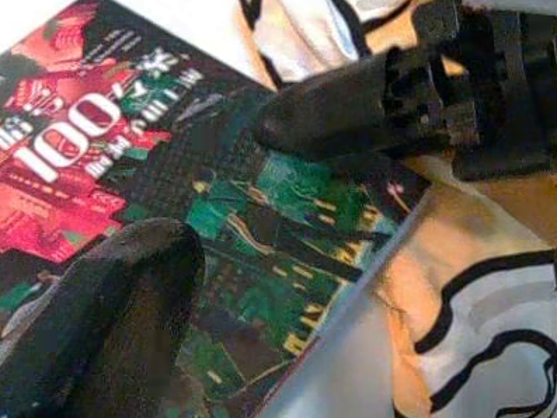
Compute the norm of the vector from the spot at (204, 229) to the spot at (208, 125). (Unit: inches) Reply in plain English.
I get 1.9 inches.
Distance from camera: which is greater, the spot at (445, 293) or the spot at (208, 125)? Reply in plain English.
The spot at (208, 125) sits farther back.
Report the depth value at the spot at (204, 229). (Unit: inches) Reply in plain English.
That's 8.6 inches.
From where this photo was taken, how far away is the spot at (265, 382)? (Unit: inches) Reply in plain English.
Its depth is about 7.7 inches.
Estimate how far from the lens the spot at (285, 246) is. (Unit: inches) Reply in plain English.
About 8.4 inches from the camera.
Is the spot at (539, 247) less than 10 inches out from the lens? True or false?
True
